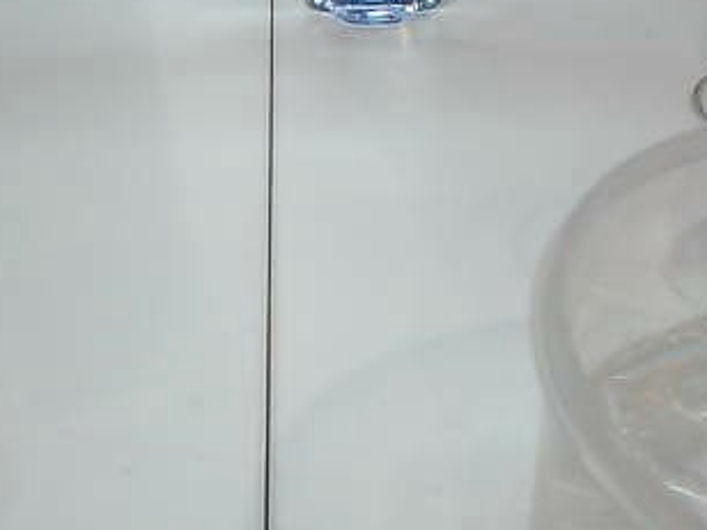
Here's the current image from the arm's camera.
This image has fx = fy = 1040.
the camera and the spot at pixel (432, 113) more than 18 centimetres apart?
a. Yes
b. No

a

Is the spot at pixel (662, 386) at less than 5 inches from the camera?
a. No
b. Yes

a

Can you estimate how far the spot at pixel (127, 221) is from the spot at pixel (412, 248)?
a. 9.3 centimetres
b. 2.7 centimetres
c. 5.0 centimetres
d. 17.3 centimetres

a

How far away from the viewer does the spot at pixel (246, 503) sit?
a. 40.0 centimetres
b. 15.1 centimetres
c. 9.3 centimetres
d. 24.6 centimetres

d

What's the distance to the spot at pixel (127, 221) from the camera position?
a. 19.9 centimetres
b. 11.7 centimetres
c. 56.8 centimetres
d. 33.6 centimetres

d

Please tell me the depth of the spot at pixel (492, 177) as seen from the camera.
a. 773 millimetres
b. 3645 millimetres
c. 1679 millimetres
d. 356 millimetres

d

